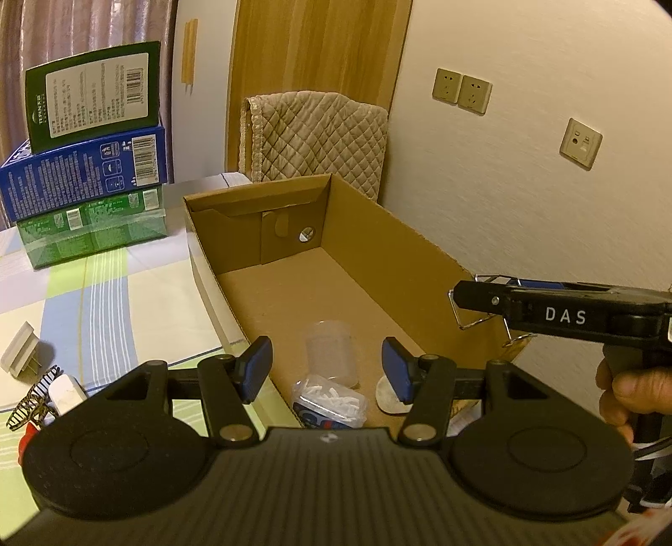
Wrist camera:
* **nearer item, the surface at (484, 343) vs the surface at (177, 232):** The surface at (484, 343).
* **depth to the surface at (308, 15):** 54 cm.
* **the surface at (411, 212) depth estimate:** 93 cm.
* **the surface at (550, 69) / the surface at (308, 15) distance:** 56 cm.
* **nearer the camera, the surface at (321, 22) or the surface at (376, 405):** The surface at (376, 405).
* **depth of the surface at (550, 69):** 46 cm.
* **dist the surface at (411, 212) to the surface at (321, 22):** 60 cm.
